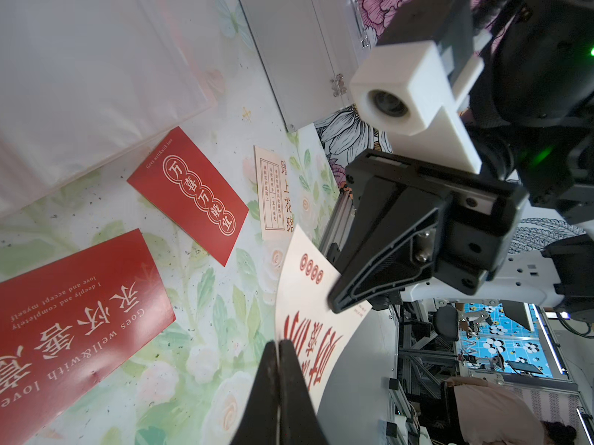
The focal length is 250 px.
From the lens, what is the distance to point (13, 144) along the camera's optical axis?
0.526 ft

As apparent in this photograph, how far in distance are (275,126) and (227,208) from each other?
0.209 meters

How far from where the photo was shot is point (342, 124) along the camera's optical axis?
65.0cm

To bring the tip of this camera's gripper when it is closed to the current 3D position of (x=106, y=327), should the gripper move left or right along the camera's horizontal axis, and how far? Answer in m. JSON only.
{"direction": "left", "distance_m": 0.148}

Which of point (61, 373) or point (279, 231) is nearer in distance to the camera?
point (61, 373)

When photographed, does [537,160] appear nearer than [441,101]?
No

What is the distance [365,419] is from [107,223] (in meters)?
0.653

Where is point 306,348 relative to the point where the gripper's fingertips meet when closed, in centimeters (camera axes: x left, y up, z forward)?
(-1.0, -1.4, 3.7)

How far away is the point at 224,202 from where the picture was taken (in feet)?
1.055

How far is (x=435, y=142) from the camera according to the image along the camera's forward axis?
0.477 ft

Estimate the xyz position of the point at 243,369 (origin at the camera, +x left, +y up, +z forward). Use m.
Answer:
(0.067, -0.169, 0.308)

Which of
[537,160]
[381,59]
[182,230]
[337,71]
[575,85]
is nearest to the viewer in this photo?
[381,59]

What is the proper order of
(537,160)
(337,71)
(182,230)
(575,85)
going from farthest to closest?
(337,71), (182,230), (537,160), (575,85)

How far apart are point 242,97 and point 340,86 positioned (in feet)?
0.547

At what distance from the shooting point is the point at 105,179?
8.20 inches

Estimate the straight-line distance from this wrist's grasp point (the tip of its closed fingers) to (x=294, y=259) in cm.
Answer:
3.7

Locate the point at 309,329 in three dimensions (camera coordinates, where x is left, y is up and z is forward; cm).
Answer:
(-0.6, -5.3, 13.5)

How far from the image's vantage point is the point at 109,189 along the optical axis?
0.210 meters

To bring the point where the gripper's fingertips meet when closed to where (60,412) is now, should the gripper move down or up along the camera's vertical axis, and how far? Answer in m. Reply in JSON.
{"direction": "down", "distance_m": 0.075}

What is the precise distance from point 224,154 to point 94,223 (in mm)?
180

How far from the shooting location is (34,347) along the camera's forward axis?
158 millimetres

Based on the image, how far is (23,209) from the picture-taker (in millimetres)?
162

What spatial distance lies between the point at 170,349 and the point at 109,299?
74mm

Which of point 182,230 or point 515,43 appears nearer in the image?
point 515,43

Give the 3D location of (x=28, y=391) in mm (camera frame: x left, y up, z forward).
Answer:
(174, -103, 153)

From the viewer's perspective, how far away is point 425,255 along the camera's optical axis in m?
0.168

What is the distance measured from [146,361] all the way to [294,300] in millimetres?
182
